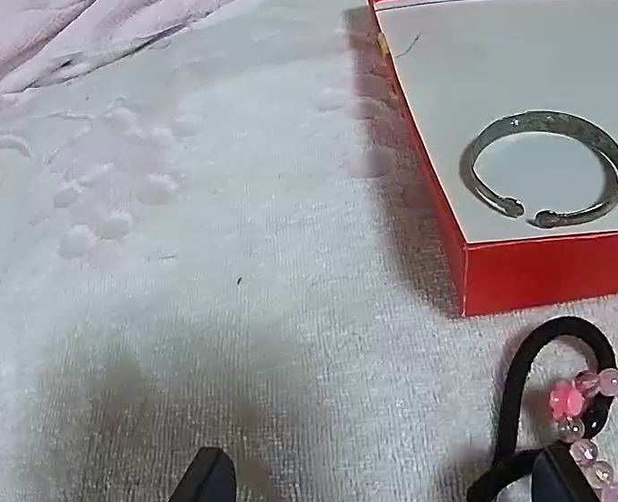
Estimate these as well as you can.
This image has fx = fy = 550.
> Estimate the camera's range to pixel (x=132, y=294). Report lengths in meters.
0.212 meters
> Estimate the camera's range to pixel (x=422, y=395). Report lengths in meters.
0.157 meters
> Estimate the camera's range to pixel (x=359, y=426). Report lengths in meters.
0.154 meters
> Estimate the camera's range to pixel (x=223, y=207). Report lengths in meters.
0.238 meters
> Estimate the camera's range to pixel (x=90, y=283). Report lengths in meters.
0.220 meters
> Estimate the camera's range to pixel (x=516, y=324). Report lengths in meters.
0.165 meters
